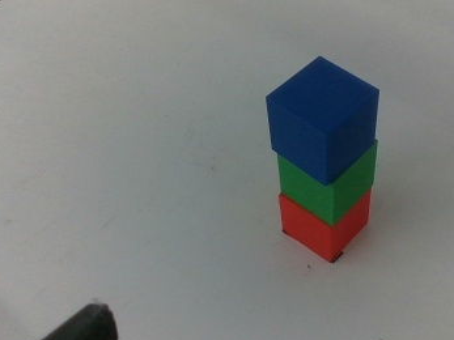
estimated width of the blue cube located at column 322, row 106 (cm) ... 7.2
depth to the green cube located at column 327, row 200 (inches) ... 15.8
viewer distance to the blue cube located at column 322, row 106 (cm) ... 35.0
